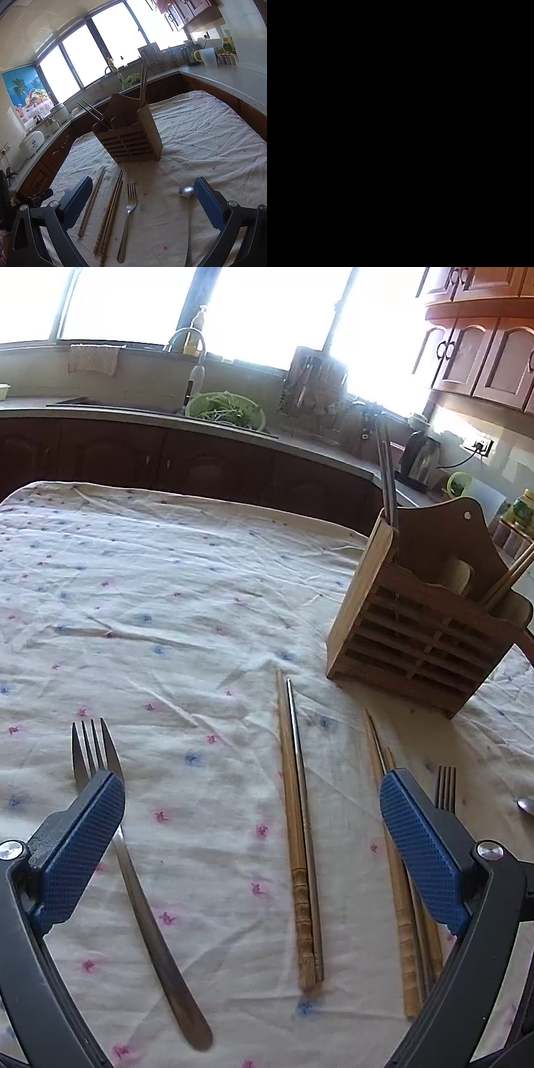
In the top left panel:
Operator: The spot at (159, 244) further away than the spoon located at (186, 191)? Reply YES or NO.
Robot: NO.
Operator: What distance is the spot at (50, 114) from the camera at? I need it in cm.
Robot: 185.7cm.
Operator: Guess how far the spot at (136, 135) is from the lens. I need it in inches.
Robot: 11.4in.
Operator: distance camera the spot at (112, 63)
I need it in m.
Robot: 1.657m.
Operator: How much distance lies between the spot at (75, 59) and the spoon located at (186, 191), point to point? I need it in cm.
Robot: 242.2cm.
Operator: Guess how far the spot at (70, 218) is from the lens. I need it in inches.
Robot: 2.6in.
